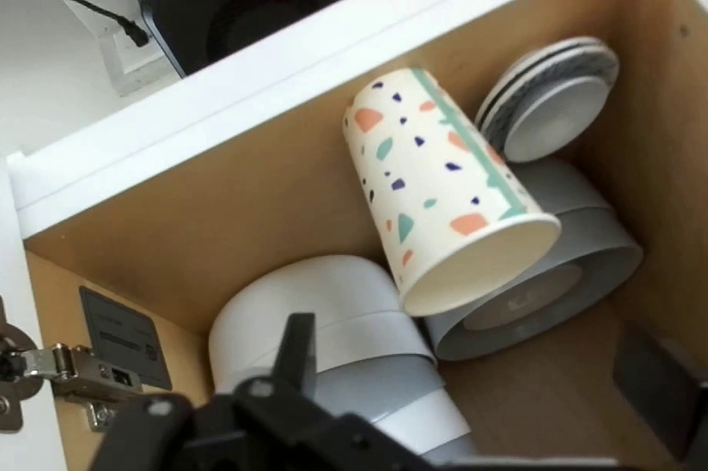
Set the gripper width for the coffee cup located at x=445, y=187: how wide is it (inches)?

2.8 in wide.

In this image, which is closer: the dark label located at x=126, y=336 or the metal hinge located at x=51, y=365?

The closer one is the metal hinge.

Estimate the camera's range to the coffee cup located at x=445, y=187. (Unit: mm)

Its depth is about 255 mm.

